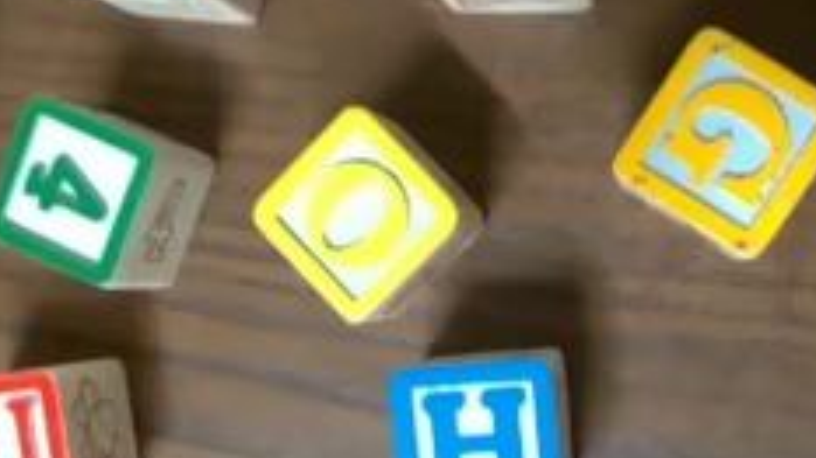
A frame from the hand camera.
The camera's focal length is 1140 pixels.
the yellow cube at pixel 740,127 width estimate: 1.2 inches
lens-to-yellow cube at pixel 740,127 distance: 7.7 inches
